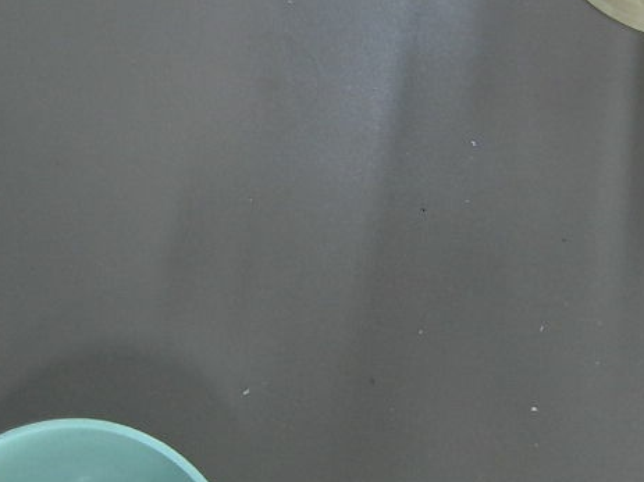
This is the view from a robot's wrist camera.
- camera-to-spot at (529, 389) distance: 30.3 centimeters
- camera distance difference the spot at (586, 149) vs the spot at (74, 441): 7.5 centimeters
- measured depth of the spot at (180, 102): 32.7 centimeters
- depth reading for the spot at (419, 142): 32.5 centimeters
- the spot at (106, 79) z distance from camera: 32.9 centimeters
